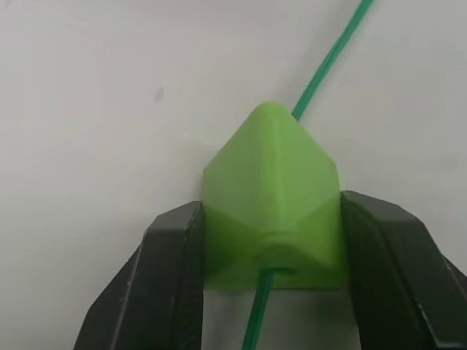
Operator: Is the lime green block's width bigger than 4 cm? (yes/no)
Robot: No
